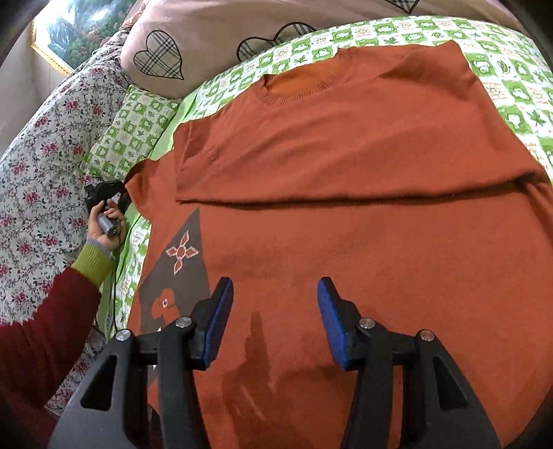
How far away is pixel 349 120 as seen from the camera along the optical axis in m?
0.190

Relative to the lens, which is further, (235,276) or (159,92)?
(159,92)

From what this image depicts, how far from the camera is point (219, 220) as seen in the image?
0.236 metres

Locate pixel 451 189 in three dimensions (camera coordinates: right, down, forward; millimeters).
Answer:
(127, -28, 112)

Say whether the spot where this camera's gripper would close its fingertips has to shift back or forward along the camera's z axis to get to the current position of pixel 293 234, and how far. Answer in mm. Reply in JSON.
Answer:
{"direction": "forward", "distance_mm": 48}

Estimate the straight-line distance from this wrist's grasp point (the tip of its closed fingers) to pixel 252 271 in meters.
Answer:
0.058

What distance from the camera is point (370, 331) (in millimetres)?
69

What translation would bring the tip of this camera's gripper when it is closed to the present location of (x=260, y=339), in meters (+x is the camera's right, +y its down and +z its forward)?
(-0.012, 0.051, 0.020)

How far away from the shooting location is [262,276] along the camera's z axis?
0.579 feet

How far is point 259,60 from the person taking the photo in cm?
33.9

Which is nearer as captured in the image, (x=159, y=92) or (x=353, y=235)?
(x=353, y=235)

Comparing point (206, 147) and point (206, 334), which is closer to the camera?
point (206, 334)

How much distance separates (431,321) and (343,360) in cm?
7.6

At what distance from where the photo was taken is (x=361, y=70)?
0.199m

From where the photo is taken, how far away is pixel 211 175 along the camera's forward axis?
283 mm

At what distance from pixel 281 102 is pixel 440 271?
10.84 inches

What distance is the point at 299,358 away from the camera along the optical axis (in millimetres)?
127

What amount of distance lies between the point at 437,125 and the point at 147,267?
1.316 ft

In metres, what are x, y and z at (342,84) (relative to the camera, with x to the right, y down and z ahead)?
(0.084, -0.179, 0.210)

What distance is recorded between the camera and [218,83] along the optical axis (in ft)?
1.372

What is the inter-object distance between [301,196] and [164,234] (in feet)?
0.723

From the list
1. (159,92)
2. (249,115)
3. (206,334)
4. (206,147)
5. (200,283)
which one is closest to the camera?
(206,334)

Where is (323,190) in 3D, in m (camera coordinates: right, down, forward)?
(0.041, -0.032, 0.175)

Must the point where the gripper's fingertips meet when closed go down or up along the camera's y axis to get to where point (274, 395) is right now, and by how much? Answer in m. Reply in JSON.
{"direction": "down", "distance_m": 0.089}

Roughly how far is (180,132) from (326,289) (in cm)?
37.9

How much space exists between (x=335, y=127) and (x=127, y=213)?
1.668 ft

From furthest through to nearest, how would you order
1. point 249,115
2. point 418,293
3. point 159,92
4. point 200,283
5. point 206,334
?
point 159,92 > point 249,115 > point 200,283 > point 418,293 > point 206,334
